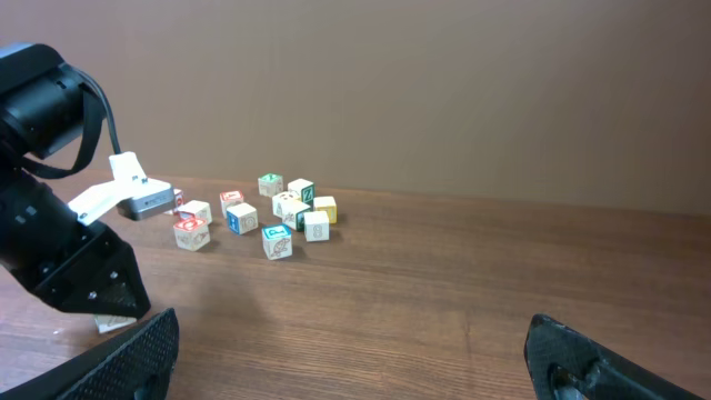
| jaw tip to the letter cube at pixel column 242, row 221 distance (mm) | 414 |
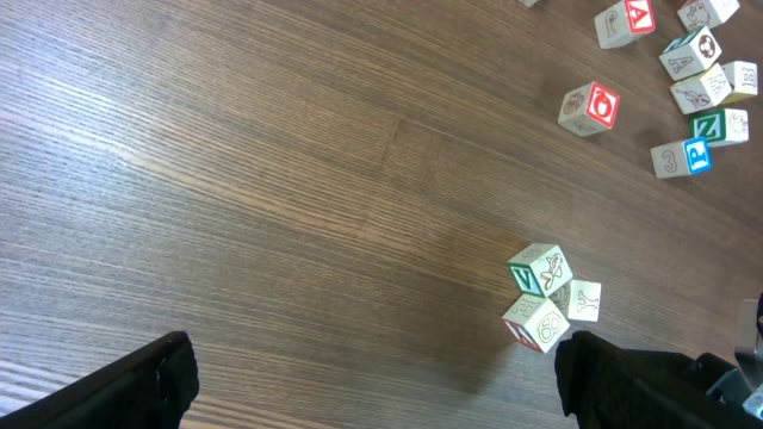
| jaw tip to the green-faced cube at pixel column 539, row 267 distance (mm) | 221 |
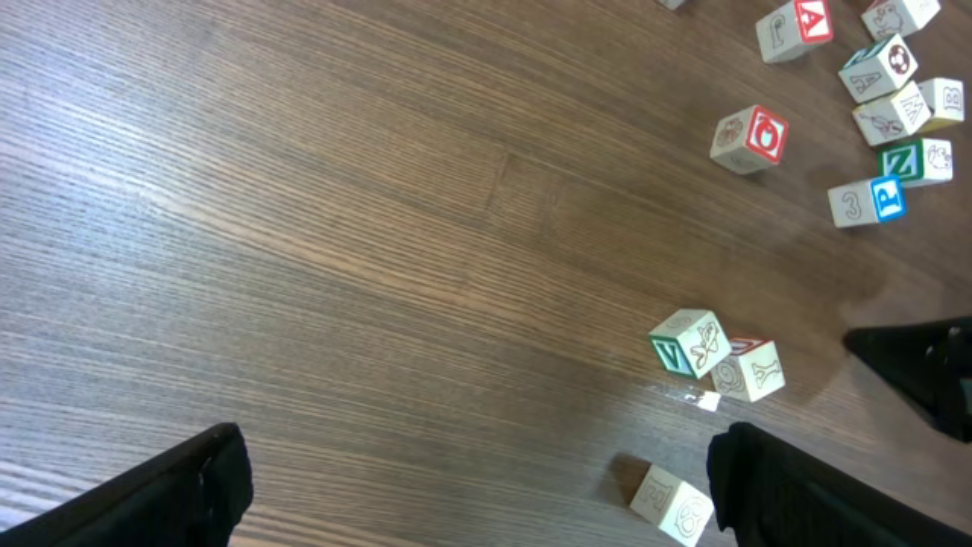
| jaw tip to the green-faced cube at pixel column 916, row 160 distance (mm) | 424 |
